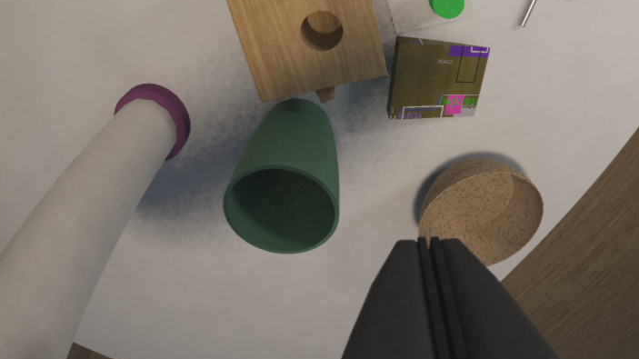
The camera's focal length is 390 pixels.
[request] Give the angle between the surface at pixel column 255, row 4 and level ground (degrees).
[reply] approx. 0 degrees
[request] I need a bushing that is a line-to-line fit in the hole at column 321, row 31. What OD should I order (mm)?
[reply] approx. 32 mm
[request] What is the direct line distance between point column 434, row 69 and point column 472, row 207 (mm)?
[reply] approx. 194 mm
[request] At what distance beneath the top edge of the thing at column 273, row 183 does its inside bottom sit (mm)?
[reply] approx. 132 mm
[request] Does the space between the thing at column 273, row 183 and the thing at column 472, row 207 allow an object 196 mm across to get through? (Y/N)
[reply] N
